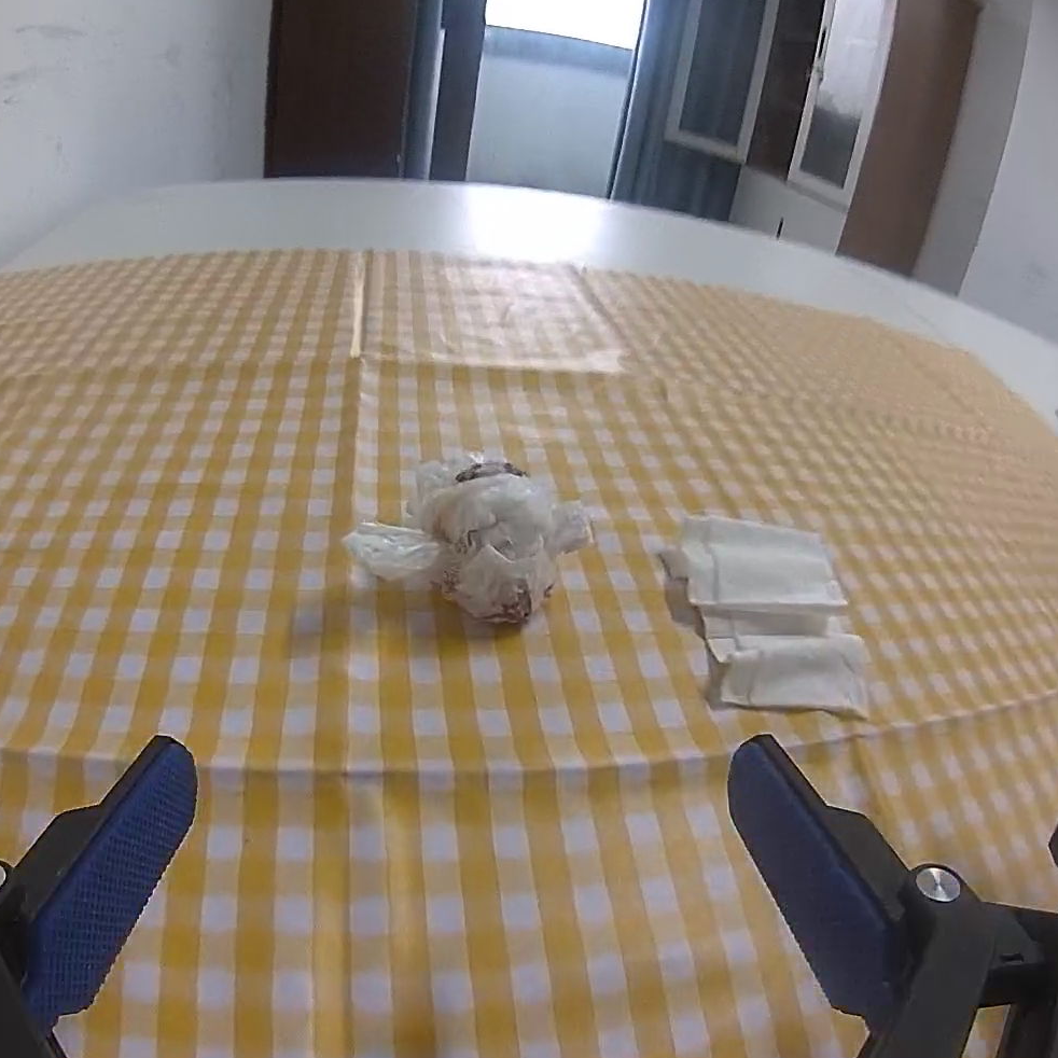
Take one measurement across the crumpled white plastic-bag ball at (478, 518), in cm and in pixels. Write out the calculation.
Real size ~ 5.4 cm
Edges: (438, 593), (509, 462)
Apparent size = sqrt((509 - 438)**2 + (593 - 462)**2) = 149 px
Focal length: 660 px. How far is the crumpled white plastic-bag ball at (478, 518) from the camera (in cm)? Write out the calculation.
Distance from the camera = focal length * real size / apparent size = 660 * 5.4 / 149 = 23.9 cm
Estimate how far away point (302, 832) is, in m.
0.18
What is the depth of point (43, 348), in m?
0.39
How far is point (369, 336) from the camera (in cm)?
42.1
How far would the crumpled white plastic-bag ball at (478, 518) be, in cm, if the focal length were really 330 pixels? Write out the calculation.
Distance from the camera = focal length * real size / apparent size = 330 * 5.4 / 149 = 12.0 cm
